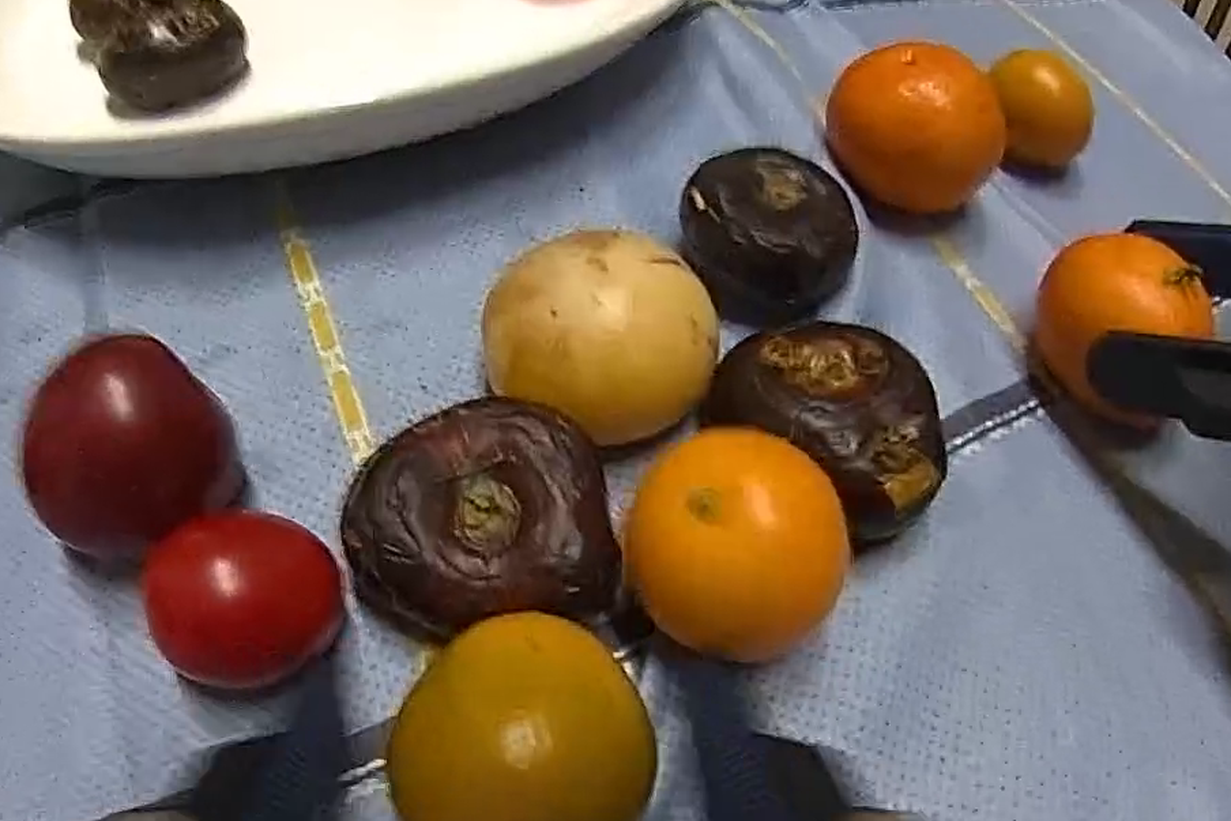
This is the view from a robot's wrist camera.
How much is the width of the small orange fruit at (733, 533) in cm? The small orange fruit at (733, 533): about 3.3 centimetres.
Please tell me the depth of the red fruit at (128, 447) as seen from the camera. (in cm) Roughly 11.8 centimetres from the viewpoint.
